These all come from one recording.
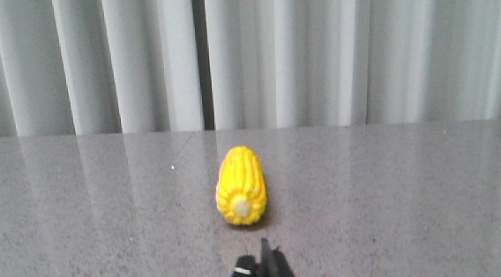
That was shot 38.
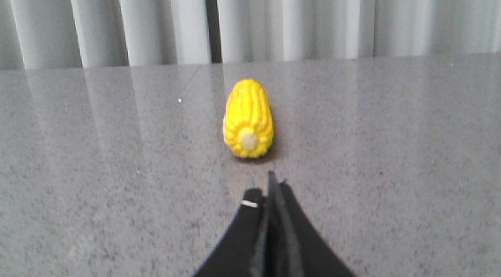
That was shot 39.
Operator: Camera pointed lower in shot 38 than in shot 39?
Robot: no
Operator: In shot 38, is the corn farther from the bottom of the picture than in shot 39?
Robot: no
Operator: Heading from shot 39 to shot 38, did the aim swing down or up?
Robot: up
